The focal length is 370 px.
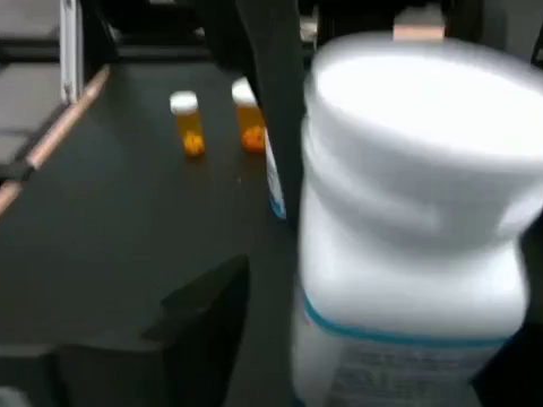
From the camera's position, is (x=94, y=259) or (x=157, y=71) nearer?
(x=94, y=259)

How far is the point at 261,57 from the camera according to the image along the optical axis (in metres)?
0.089

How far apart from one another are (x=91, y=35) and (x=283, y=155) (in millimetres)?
591

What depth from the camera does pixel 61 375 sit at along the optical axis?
0.124ft

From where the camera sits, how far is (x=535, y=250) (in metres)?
0.297

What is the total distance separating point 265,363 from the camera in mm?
245

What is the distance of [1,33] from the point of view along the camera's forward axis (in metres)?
0.623

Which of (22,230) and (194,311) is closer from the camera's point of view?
(194,311)

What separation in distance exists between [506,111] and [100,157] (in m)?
0.428

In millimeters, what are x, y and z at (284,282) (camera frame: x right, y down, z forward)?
(11, 62, 290)

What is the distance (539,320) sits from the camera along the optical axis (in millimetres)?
61

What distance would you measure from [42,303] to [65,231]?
0.241 ft

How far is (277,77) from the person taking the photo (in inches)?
3.47

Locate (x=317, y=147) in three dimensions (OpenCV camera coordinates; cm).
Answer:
(0.8, -0.9, 6.2)

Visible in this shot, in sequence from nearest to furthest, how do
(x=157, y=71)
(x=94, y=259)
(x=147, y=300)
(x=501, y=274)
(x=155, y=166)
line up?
(x=501, y=274)
(x=147, y=300)
(x=94, y=259)
(x=155, y=166)
(x=157, y=71)

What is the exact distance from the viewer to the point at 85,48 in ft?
1.823

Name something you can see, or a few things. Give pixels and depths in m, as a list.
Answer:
- bottle (417, 226): 0.053 m

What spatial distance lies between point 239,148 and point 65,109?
0.815ft
